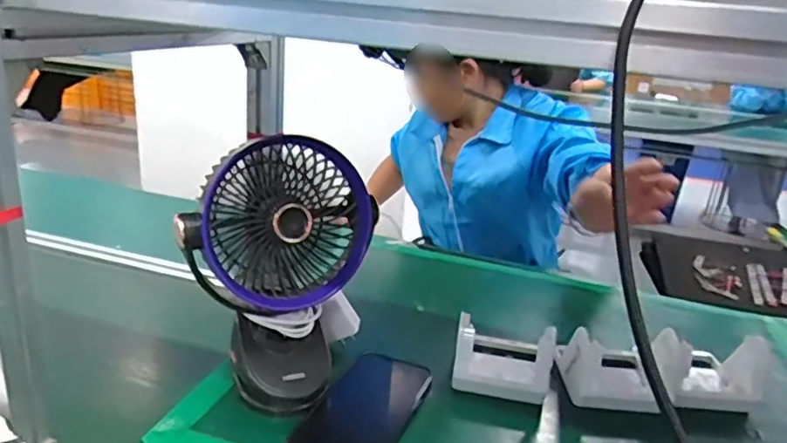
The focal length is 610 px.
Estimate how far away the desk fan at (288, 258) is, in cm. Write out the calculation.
Edges: (275, 134), (275, 415)
Actual size ≈ 25.7 cm
Size in the image = 415 - 134 = 281 px
Depth = focal length × actual size / size in the image = 610 × 25.7 / 281 = 55.8 cm
